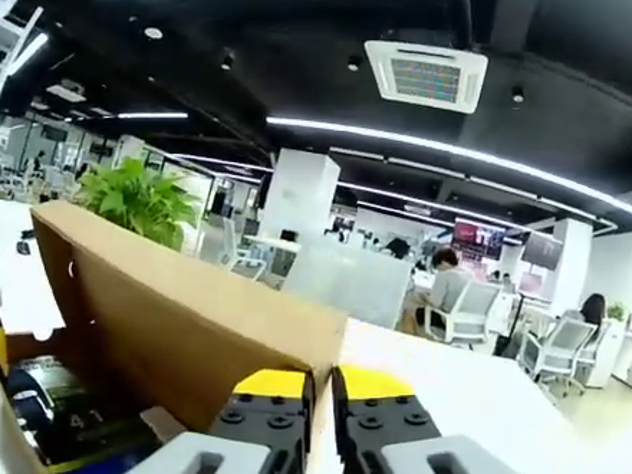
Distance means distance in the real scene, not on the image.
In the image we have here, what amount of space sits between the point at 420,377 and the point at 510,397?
0.816 feet

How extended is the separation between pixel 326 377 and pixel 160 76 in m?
4.475

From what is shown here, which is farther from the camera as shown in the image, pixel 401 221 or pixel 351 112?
pixel 401 221

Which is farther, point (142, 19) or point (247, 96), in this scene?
point (247, 96)

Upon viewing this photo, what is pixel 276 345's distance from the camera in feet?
0.378

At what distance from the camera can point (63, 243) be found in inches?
9.45

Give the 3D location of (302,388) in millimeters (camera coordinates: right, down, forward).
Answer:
(-4, 47, 86)

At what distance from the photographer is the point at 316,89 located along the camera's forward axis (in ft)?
10.417

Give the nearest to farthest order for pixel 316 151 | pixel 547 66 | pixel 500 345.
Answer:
pixel 547 66 → pixel 500 345 → pixel 316 151

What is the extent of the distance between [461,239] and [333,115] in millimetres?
2221

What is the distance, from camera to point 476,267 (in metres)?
3.048

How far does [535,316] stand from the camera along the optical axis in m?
2.966

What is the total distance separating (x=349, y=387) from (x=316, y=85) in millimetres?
3465

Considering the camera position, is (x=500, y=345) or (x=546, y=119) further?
(x=500, y=345)

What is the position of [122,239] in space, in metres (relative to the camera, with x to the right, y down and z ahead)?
(-0.142, 0.003, 0.190)

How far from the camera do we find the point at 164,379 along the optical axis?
22.5cm

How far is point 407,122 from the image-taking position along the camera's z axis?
3.387 m

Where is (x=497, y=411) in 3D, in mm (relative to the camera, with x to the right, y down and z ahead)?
(378, 367, 469)

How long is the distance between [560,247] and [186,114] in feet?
18.789

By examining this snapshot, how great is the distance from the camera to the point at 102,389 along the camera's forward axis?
0.225 meters

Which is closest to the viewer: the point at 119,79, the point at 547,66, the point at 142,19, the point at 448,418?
the point at 448,418

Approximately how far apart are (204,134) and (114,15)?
2.903 m

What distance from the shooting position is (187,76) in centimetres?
328.6
